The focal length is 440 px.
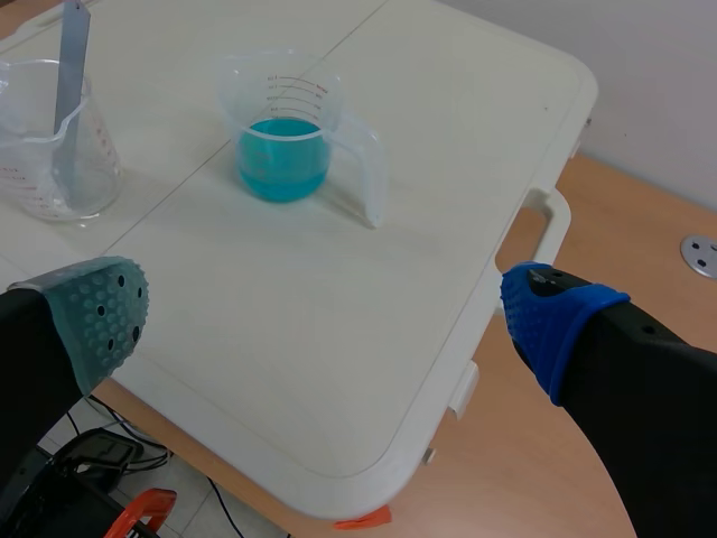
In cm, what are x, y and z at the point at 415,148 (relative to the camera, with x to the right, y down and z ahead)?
(4.9, -11.5, 42.7)

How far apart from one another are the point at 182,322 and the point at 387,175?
0.216 m

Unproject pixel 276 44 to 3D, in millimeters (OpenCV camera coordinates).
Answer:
(-98, -246, 481)

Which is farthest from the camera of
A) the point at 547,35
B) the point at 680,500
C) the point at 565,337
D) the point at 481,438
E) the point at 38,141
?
the point at 547,35

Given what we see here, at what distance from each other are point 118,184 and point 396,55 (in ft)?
1.061

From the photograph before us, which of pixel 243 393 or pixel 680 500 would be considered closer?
pixel 680 500

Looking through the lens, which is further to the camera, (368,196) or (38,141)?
(368,196)

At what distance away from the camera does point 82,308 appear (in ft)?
0.301

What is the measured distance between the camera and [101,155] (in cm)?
33.2

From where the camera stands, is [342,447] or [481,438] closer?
[342,447]

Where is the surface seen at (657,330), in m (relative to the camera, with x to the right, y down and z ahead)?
(0.052, 0.011, 0.077)

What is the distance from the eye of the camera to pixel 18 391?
0.080 m

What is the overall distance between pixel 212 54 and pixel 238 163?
18.5 cm

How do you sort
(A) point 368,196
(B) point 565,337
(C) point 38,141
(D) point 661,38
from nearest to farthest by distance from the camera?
(B) point 565,337 → (C) point 38,141 → (A) point 368,196 → (D) point 661,38

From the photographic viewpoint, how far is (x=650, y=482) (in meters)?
0.070

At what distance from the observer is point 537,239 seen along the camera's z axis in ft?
1.355

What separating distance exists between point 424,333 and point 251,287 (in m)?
0.136

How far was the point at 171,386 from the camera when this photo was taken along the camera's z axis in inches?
11.59

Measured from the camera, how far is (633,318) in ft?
0.266

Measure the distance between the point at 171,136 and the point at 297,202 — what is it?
13.7 centimetres

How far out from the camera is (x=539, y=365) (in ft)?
0.328

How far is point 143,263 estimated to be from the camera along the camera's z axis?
1.101 feet

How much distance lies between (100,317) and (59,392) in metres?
0.017
